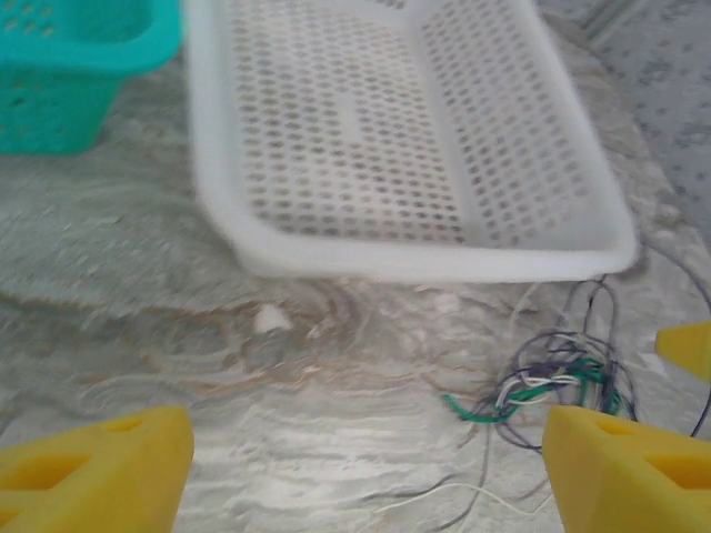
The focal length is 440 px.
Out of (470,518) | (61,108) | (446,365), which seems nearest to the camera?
(61,108)

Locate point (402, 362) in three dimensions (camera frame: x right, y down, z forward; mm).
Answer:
(27, 62, 282)

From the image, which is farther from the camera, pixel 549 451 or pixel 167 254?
pixel 167 254

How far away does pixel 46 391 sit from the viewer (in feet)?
0.633

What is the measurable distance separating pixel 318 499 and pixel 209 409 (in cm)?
7.3

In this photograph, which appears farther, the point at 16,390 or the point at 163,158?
the point at 163,158

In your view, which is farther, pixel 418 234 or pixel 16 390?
pixel 418 234

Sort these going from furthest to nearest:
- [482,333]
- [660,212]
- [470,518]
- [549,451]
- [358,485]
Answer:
[660,212]
[482,333]
[470,518]
[358,485]
[549,451]

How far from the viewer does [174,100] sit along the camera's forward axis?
286mm

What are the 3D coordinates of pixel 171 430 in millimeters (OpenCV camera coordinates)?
(-38, 32, 86)

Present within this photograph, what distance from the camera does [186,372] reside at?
22.2 centimetres

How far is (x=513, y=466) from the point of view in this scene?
0.942 feet

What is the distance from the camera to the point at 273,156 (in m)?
0.300

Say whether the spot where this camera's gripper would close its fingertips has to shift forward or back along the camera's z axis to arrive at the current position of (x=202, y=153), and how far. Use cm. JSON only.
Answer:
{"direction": "forward", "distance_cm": 6.5}

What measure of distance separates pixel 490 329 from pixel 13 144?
0.311 meters

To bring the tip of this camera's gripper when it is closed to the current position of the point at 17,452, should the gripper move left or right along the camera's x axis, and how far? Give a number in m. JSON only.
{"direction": "left", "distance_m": 0.057}

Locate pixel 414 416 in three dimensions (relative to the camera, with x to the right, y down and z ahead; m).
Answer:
(0.033, 0.093, 0.270)

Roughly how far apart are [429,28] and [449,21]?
0.022m

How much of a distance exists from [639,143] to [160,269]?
628 millimetres

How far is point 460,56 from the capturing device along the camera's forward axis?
1.297ft

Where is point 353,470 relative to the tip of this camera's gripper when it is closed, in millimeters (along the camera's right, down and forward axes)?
(-5, 77, 147)

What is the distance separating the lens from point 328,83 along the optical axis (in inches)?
13.76

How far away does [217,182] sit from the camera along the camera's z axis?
0.507 feet

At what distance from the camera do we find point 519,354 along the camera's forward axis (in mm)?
331

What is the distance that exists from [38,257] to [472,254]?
0.694 ft

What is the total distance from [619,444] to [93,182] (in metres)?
0.267

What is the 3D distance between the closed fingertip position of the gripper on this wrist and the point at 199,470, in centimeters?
15.2
